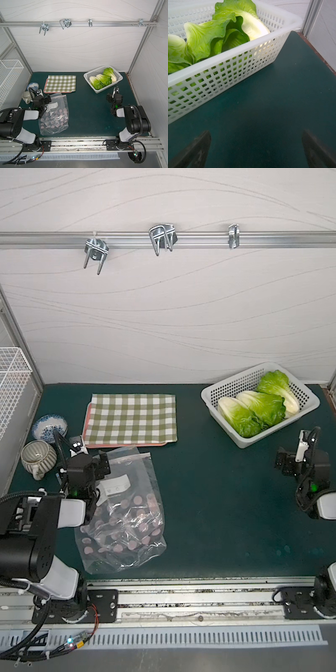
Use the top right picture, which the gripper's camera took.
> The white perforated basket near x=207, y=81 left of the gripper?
yes
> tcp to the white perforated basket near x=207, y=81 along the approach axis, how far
2.9in forward.
